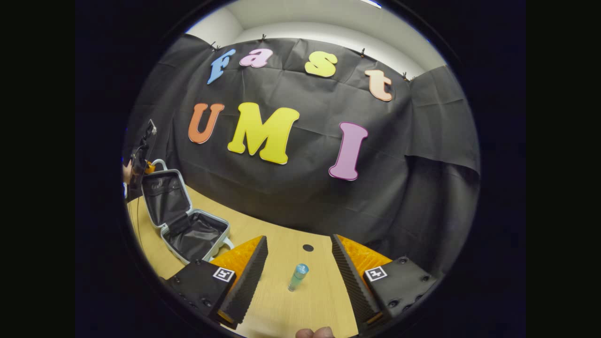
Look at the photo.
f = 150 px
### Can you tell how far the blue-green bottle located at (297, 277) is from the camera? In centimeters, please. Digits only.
28.9

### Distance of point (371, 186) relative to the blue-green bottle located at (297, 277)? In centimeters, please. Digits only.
63.1

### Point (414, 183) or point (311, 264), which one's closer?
point (311, 264)

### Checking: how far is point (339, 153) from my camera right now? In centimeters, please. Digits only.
70.8

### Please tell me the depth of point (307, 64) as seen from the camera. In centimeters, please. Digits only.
69.9

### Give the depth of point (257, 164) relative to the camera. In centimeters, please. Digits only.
73.5

